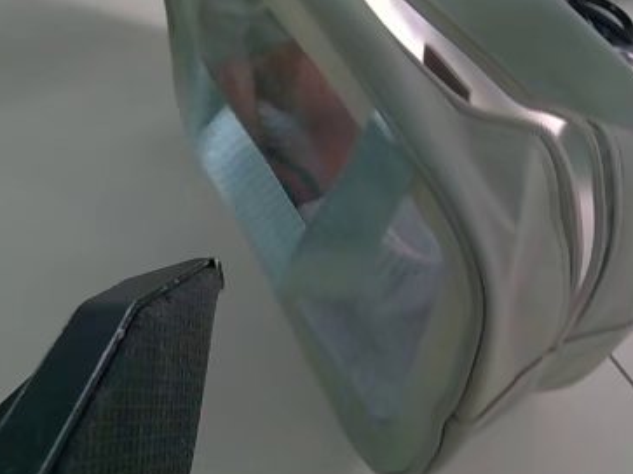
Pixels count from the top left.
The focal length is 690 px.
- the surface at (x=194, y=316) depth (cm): 9.2
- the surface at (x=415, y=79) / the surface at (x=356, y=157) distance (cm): 2.7
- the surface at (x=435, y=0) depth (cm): 21.2
